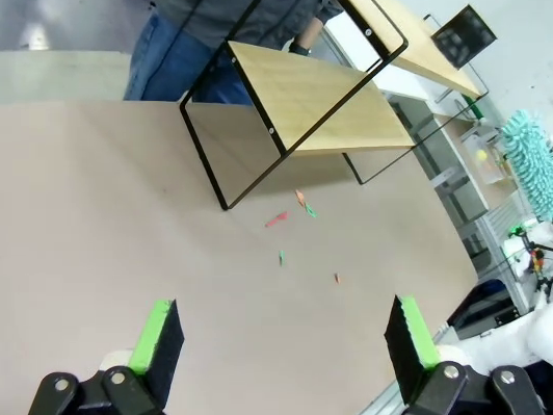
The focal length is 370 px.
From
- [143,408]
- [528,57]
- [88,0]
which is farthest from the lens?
[528,57]

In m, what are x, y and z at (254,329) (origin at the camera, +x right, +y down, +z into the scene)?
(-0.031, 0.173, 0.514)

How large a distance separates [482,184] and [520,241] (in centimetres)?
42.1

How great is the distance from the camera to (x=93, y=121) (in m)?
0.53

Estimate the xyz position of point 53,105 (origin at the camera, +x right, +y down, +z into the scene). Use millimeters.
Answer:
(-343, -158, 494)

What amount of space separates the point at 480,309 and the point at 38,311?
2415mm

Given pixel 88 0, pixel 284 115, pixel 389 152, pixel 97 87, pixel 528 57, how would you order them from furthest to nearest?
pixel 528 57 > pixel 88 0 > pixel 97 87 > pixel 389 152 > pixel 284 115

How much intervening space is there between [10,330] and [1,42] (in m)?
1.79

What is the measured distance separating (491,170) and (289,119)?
222.5 centimetres

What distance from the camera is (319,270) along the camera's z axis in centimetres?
65.3

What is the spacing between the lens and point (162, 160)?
57.0cm

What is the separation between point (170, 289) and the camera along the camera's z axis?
470mm

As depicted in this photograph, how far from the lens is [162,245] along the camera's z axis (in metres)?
0.50

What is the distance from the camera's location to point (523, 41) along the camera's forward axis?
125.14 inches

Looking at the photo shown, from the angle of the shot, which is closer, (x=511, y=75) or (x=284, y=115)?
(x=284, y=115)

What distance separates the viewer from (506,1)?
3051 millimetres

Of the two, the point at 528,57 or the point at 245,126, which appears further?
the point at 528,57

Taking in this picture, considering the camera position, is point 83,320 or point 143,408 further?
point 83,320

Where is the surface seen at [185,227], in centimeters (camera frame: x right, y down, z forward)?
(-13.2, 2.9, 53.5)

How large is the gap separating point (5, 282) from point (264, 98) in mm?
407

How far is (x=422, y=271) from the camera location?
0.87 metres

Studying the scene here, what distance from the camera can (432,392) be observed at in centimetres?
8.4

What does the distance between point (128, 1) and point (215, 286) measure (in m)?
2.34
